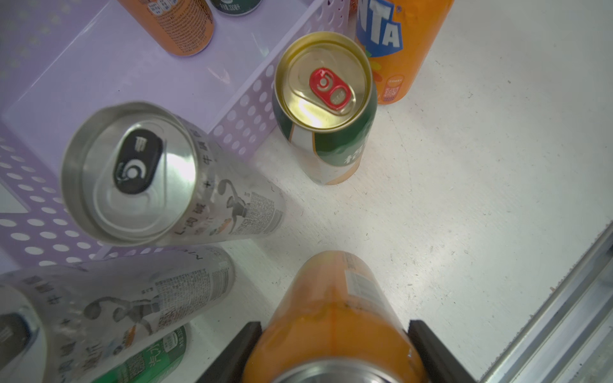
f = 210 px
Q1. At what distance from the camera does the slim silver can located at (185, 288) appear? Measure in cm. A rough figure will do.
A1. The slim silver can located at (185, 288) sits 15 centimetres from the camera.

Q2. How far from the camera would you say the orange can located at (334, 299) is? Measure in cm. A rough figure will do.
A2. The estimated depth of the orange can located at (334, 299) from the camera is 8 centimetres.

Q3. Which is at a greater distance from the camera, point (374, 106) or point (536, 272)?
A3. Given point (374, 106) and point (536, 272), the farther one from the lens is point (536, 272).

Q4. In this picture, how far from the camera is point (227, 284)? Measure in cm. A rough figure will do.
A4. The distance from the camera to point (227, 284) is 21 centimetres.

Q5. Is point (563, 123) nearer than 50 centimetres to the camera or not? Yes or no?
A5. Yes.

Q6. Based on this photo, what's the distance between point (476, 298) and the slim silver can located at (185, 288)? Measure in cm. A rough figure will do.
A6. The actual distance between point (476, 298) and the slim silver can located at (185, 288) is close to 27 centimetres.

